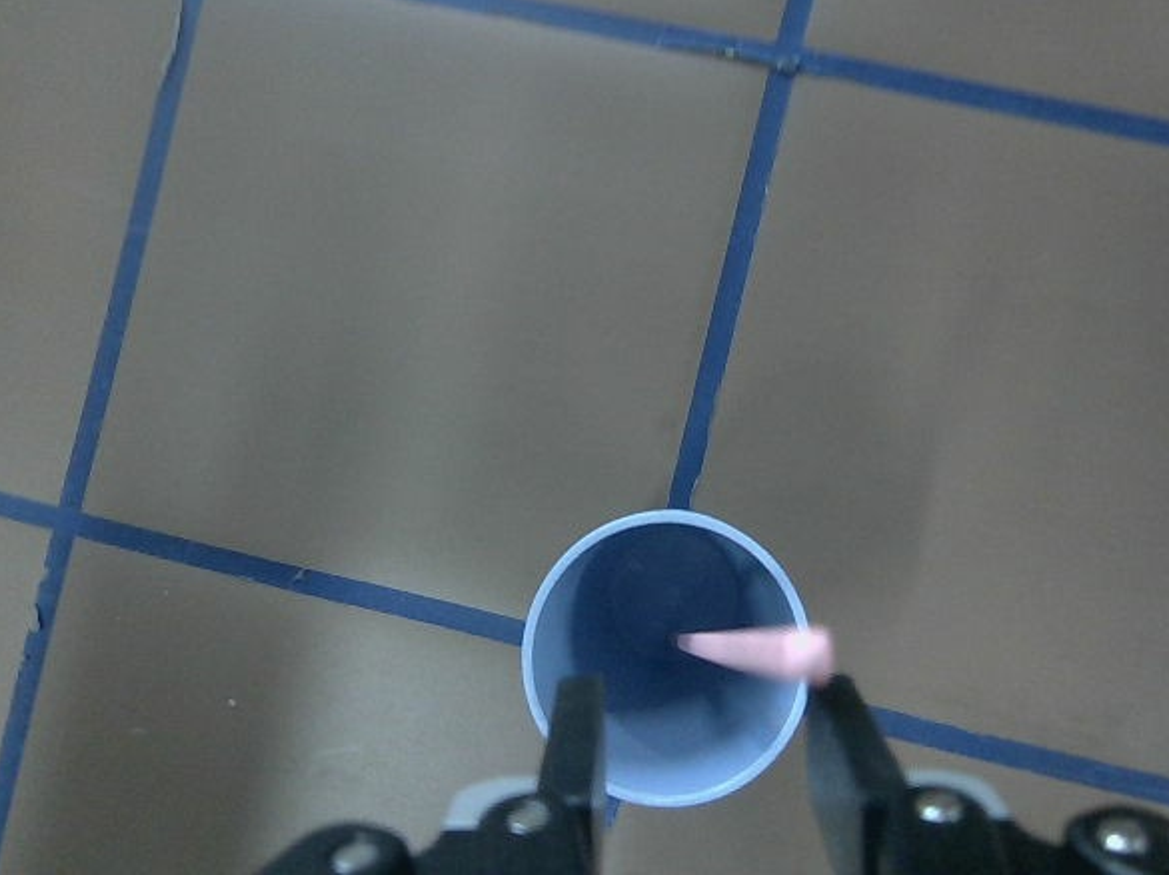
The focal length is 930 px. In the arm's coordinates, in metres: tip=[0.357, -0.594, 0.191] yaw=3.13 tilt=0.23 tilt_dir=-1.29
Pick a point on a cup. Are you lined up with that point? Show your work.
Cup: pixel (634, 704)
Where the gripper would land: (706, 603)
Gap right in the picture ≈ -0.025 m
Gap up in the picture ≈ -0.028 m
Picture right, in the arm's axes = (cos(yaw), sin(yaw)) = (cos(3.13), sin(3.13)) = (-1.000, 0.012)
Picture up, in the arm's axes = (-sin(yaw), cos(yaw)) = (-0.012, -1.000)
Move = gap right × picture right + gap up × picture up = -0.025 × (-1.000, 0.012) + (-0.028) × (-0.012, -1.000) = (0.025, 0.028) m
New position = tip + move = (0.357, -0.594) + (0.025, 0.028) = (0.382, -0.566) m
Distance to move = √(0.025² + 0.028²) = 0.038 m
Lined up (within 0.02 m)? 0.038 ≥ 0.02, so no
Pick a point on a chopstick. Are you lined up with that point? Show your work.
Chopstick: pixel (764, 654)
Where the gripper would land: (706, 603)
Gap right in the picture ≈ 0.018 m
Gap up in the picture ≈ -0.010 m
Picture right, in the arm's axes = (cos(yaw), sin(yaw)) = (cos(3.13), sin(3.13)) = (-1.000, 0.012)
Picture up, in the arm's axes = (-sin(yaw), cos(yaw)) = (-0.012, -1.000)
Move = gap right × picture right + gap up × picture up = 0.018 × (-1.000, 0.012) + (-0.010) × (-0.012, -1.000) = (-0.018, 0.010) m
New position = tip + move = (0.357, -0.594) + (-0.018, 0.010) = (0.339, -0.584) m
Distance to move = √((-0.018)² + 0.010²) = 0.021 m
Lined up (within 0.02 m)? 0.021 ≥ 0.02, so no
